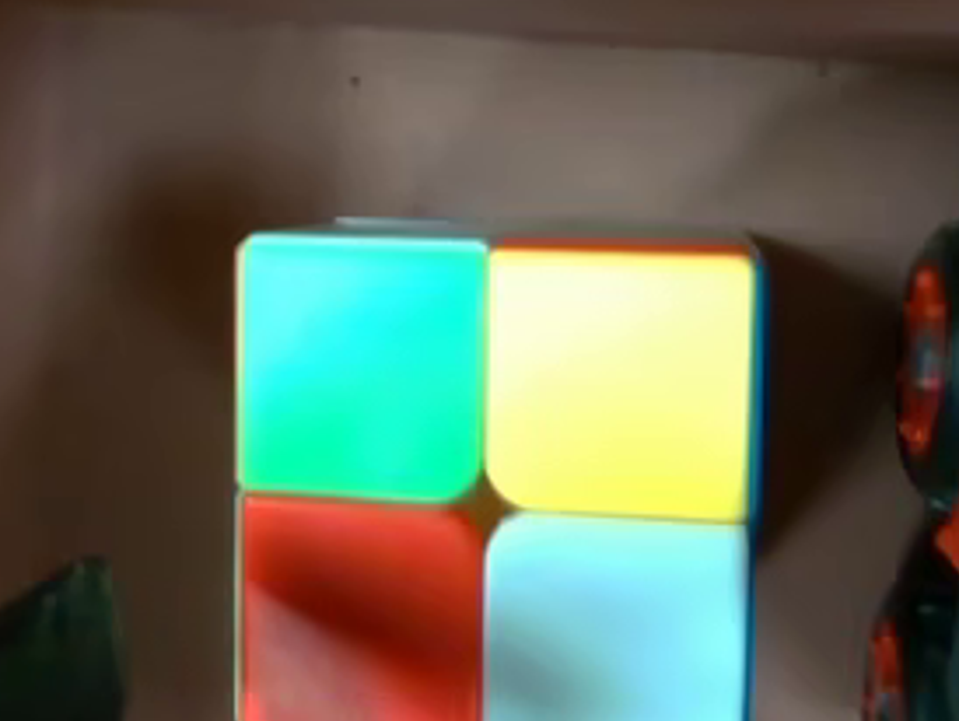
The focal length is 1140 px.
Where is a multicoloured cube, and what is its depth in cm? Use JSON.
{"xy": [502, 379], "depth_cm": 10.4}
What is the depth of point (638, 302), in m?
0.102
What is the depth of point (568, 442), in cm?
10.3
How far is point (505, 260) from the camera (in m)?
0.104
